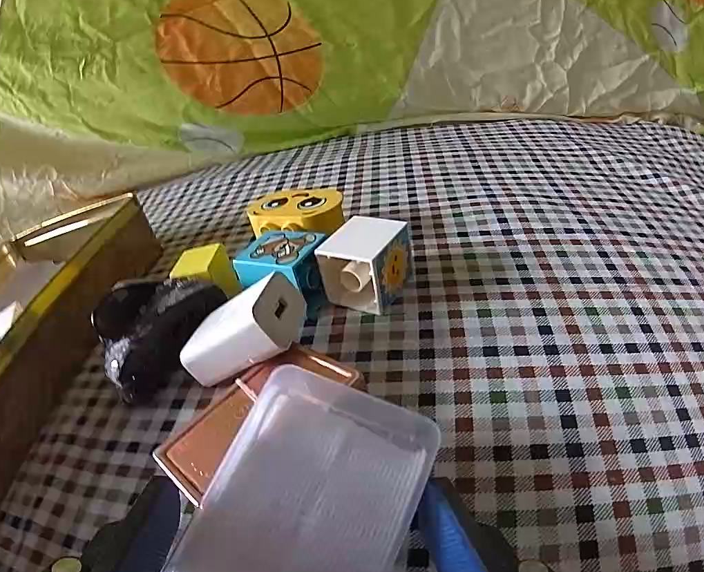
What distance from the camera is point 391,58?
37.5 centimetres

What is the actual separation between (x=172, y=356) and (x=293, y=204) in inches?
4.53

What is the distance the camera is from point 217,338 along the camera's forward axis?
0.526ft

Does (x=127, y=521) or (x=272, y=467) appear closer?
(x=127, y=521)

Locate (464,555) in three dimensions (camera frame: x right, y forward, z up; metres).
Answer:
(0.025, 0.073, -0.054)

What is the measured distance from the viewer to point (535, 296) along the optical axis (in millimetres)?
195

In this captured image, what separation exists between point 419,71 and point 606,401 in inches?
13.97

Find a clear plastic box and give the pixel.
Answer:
(299, 519)

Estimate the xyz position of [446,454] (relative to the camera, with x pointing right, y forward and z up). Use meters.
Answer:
(0.034, 0.134, -0.056)

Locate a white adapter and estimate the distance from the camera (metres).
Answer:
[240, 329], 0.154 metres

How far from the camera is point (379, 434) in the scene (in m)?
0.11

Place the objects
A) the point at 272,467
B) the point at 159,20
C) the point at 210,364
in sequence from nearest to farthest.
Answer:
the point at 272,467, the point at 210,364, the point at 159,20

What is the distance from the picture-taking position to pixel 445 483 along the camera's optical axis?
0.328 ft

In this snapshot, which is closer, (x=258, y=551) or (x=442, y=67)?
(x=258, y=551)

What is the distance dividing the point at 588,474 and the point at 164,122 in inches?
18.33

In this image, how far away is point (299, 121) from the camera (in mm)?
420

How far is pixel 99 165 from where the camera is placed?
436mm

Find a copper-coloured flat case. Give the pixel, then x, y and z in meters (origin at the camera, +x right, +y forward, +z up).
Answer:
(202, 450), at (-0.051, 0.132, -0.056)

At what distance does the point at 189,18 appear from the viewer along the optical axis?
1.091ft

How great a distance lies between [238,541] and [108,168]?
489mm
